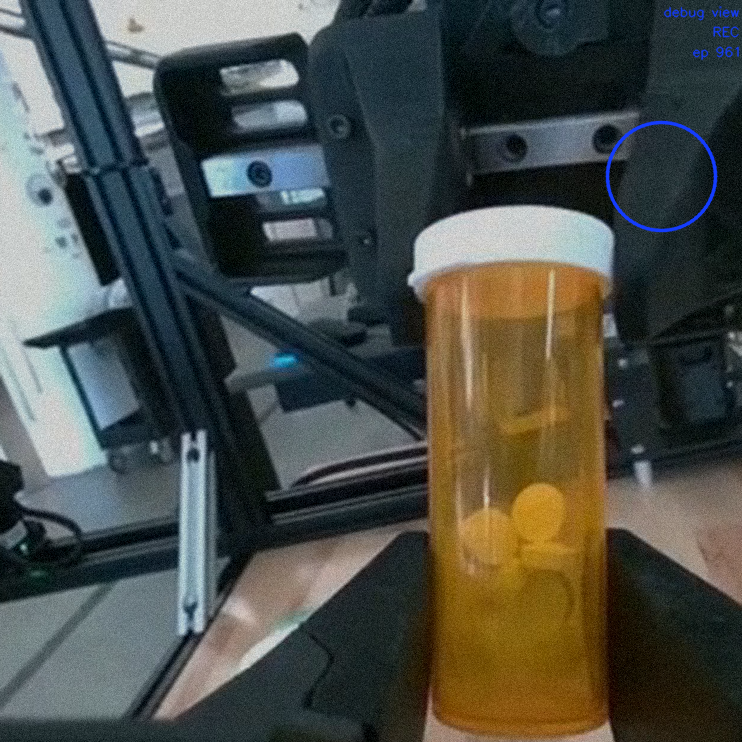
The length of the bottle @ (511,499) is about 0.064 m.
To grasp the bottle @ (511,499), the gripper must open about 0.022 m.
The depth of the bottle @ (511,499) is 0.093 m.
